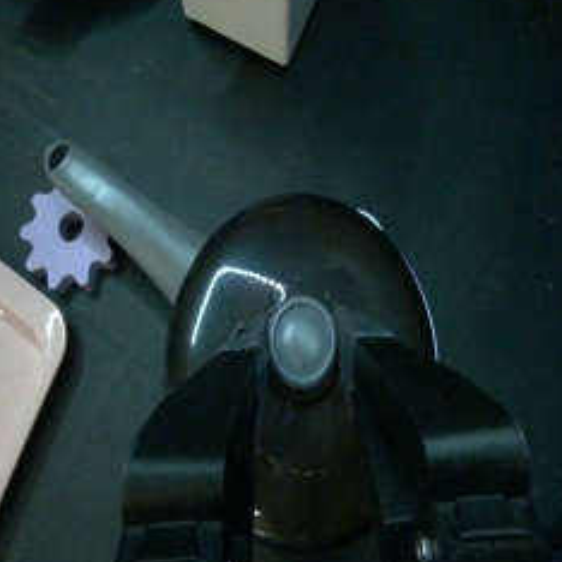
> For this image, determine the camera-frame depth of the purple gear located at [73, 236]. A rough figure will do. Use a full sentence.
From the lens, the purple gear located at [73, 236] is about 20 cm away.
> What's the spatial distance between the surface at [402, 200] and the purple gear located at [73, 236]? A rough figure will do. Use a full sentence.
The distance separating the surface at [402, 200] and the purple gear located at [73, 236] is roughly 18 cm.
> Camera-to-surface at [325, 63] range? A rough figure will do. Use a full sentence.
The distance between the lens and the surface at [325, 63] is 23 cm.
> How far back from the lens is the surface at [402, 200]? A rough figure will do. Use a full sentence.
The surface at [402, 200] has a depth from the camera of 21 cm.
